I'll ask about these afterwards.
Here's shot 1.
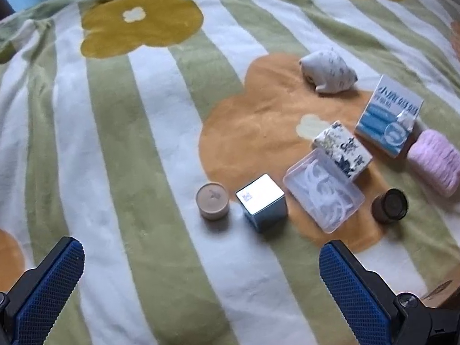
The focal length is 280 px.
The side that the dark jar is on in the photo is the right.
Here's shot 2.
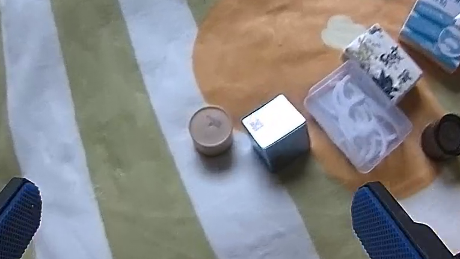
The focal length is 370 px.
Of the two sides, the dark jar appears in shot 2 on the right.
